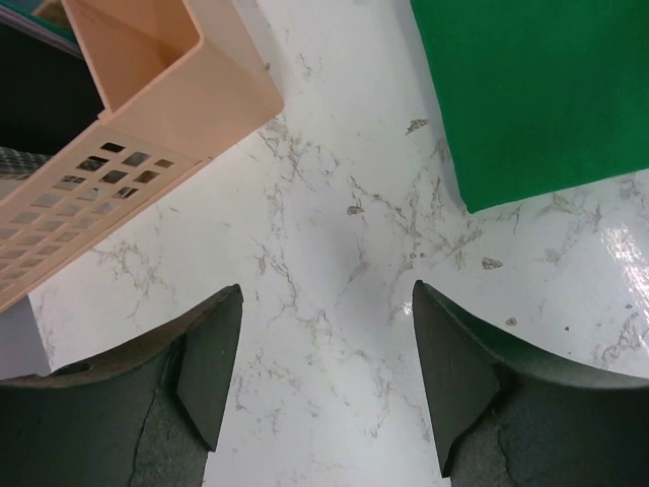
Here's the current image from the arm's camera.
Query: So how far away from us is the spot at pixel 509,192 in this picture? Roughly is fine. Use a full sentence.
Result: From the lens, the spot at pixel 509,192 is about 207 millimeters away.
Query: In this photo, does the spot at pixel 278,408 lie less than 200 millimeters from the point the shot was taken from?
Result: Nope.
Query: Work out how far the spot at pixel 477,171 is from the camera's viewpoint. Roughly is fine. Use a full sentence.
Result: The camera is separated from the spot at pixel 477,171 by 212 millimeters.
Query: Which of the spot at pixel 505,38 and the spot at pixel 168,217 is the camera farther from? Use a full sentence.
Result: Of the two, the spot at pixel 505,38 and the spot at pixel 168,217, the farther is the spot at pixel 168,217.
Query: I want to know how far the spot at pixel 313,186 is from the camera. Roughly is fine. Use a full sentence.
Result: From the lens, the spot at pixel 313,186 is about 257 millimeters away.
Query: Tell me the distance from the camera to the spot at pixel 372,305. Roughly is fine. Use a full sentence.
Result: The spot at pixel 372,305 is at a depth of 243 millimeters.
Query: Can you estimate how far the spot at pixel 278,408 is from the spot at pixel 477,171? Roughly is fine. Use a full sentence.
Result: Measured in 3D, the distance from the spot at pixel 477,171 to the spot at pixel 278,408 is 191 millimeters.
